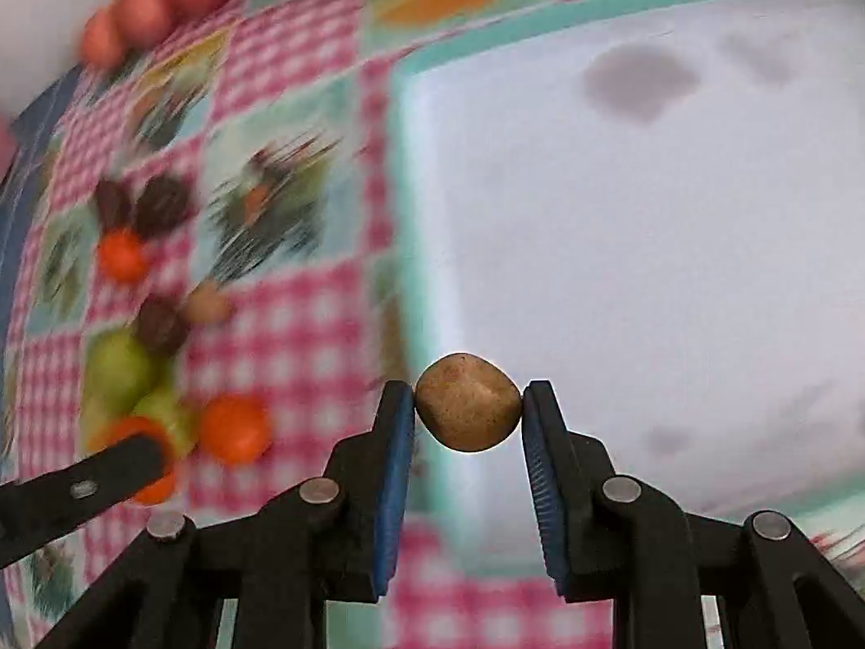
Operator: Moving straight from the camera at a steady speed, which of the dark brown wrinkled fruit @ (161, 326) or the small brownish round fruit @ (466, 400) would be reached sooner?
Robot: the small brownish round fruit
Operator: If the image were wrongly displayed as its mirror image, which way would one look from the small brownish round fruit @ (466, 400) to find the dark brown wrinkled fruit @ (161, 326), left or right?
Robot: right
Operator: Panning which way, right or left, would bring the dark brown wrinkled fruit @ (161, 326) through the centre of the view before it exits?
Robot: left
